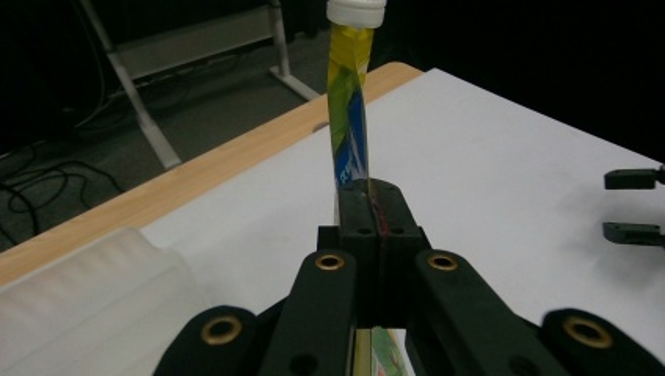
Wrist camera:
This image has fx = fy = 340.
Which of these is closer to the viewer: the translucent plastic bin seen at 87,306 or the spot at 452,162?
the translucent plastic bin seen at 87,306
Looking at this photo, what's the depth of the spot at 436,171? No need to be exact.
approximately 43 centimetres
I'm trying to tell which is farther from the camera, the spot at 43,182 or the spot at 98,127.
the spot at 98,127
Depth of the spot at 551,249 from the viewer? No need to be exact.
approximately 35 centimetres
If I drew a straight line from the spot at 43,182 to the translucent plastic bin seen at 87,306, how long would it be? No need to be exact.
approximately 141 centimetres
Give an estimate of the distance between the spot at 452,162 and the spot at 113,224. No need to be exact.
approximately 43 centimetres
